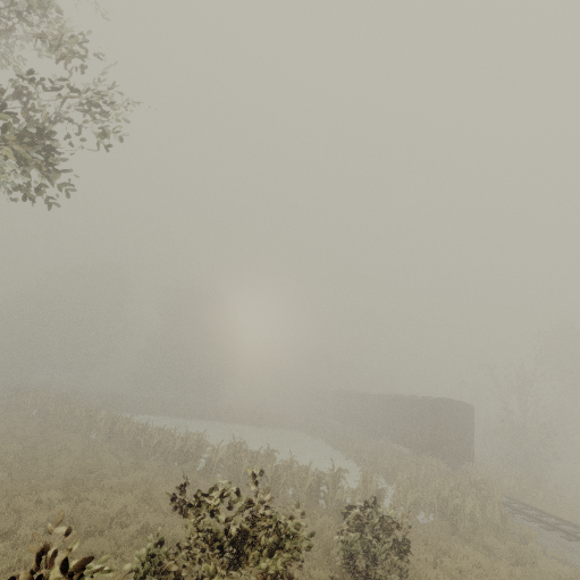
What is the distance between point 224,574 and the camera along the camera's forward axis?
536 cm

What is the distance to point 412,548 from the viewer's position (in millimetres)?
12558

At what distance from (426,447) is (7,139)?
27.0m

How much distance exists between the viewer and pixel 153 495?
14305 mm

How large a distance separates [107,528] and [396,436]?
23.9m

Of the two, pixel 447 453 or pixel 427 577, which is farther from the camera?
pixel 447 453

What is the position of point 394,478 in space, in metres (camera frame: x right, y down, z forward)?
(6.61, 11.64, 22.95)

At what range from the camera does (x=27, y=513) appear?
11304mm

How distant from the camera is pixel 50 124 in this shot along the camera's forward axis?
6623mm

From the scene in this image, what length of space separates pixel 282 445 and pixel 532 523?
23908 millimetres

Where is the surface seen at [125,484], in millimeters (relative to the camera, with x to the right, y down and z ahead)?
(-5819, 6911, 14103)

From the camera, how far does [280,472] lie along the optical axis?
53.8ft

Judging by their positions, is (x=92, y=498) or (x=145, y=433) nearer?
(x=92, y=498)

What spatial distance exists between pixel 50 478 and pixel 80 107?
45.4 feet

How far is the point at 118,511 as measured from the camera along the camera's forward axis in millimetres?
12111

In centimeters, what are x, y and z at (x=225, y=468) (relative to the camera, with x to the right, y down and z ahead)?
(-303, 859, 1861)

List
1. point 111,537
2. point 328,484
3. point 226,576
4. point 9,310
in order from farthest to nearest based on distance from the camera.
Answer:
point 9,310 → point 328,484 → point 111,537 → point 226,576

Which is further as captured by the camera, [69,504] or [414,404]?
[414,404]

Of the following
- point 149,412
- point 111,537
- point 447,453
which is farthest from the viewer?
point 149,412

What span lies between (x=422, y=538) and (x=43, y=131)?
16.4 meters
